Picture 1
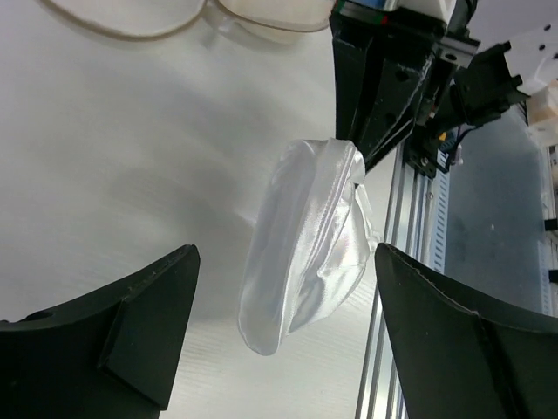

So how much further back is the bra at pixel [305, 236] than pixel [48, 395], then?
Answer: That's about 12.3 cm.
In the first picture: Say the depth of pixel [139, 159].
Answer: Somewhere near 27.6 cm.
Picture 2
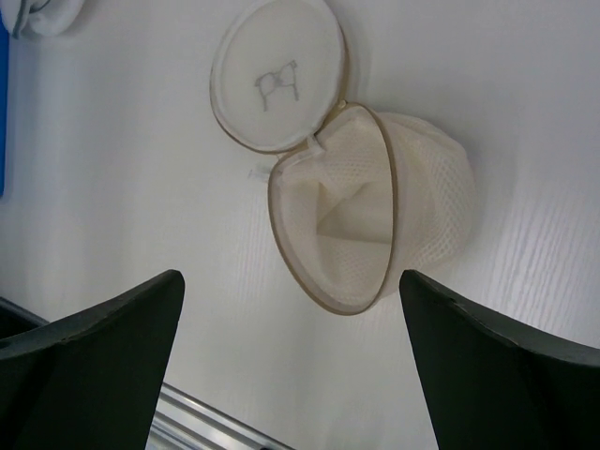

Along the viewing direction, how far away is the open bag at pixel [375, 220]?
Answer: It's about 34.3 cm away.
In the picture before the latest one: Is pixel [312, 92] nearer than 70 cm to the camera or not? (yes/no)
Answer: yes
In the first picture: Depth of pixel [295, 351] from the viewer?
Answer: I'd say 32.4 cm.
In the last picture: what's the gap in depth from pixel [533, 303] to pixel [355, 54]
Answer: Pixel [355, 54] is farther by 4.6 cm.
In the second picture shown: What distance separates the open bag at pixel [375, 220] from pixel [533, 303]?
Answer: I get 14.6 cm.
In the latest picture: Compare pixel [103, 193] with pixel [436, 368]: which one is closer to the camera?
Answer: I'd say pixel [436, 368].
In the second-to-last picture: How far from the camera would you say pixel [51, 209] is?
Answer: Somewhere near 23.3 cm.
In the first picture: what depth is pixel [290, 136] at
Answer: Close to 38.1 cm.
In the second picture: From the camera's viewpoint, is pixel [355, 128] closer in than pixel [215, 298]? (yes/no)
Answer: yes
